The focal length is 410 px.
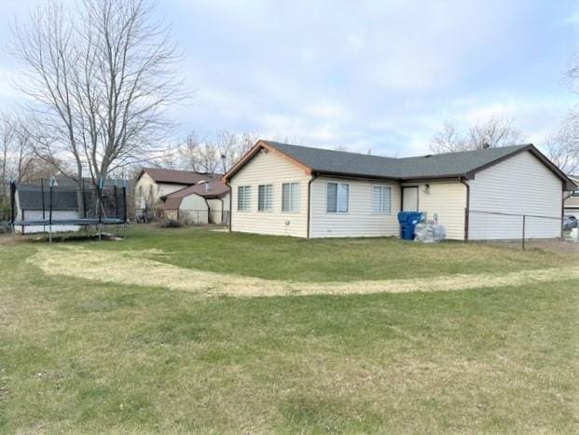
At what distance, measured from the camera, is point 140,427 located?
263 cm

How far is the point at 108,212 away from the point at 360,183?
14.2 metres

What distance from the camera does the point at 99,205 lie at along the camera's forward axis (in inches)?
701

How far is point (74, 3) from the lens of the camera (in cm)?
1905

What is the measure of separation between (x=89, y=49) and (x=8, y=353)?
65.0 feet

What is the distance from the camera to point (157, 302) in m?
5.84

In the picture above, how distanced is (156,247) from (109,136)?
10029mm

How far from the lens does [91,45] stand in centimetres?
1984

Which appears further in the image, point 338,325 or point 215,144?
point 215,144

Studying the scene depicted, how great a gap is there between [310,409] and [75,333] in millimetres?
2947

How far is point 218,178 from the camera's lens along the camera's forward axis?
40.2 m

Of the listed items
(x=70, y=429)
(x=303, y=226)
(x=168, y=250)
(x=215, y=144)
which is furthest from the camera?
(x=215, y=144)

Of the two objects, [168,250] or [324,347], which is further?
[168,250]

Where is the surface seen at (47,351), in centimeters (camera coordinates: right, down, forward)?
(-230, 128, 392)

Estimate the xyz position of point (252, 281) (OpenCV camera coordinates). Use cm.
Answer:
(-67, 116, 743)

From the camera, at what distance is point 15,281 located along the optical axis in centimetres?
743

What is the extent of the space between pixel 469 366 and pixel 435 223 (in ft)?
41.8

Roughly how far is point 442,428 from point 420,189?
15.0 metres

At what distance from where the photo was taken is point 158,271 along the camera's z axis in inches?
334

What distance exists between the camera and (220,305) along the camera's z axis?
562 centimetres

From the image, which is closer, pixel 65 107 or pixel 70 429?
pixel 70 429

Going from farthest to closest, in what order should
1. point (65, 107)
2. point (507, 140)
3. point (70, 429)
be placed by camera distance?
point (507, 140) → point (65, 107) → point (70, 429)

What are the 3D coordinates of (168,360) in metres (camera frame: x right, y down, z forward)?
(-1.09, 1.29, 3.72)
